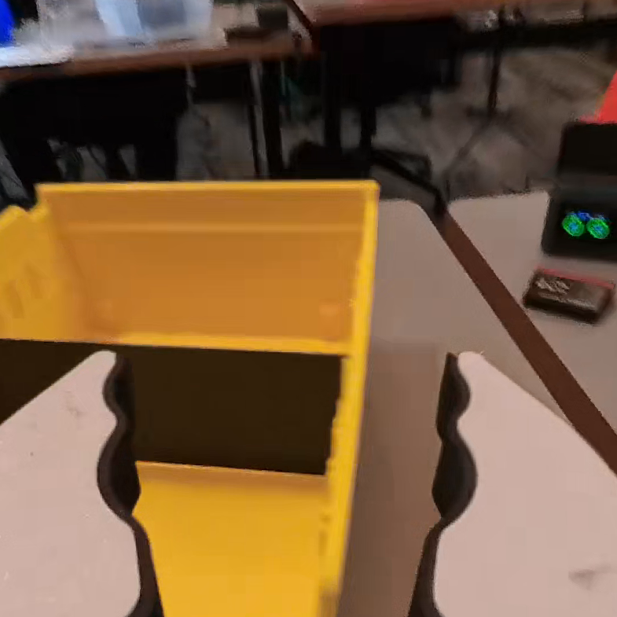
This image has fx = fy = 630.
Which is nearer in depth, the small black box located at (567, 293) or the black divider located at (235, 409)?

Pretty sure it's the black divider.

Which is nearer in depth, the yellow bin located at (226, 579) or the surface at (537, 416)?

Pretty sure it's the surface at (537, 416).

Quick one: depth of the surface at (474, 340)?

I'd estimate 42.5cm.

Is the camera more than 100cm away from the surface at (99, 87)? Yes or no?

Yes.

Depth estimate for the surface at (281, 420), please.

Roughly 29.6cm from the viewpoint.

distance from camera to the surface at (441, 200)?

246.2cm, roughly.

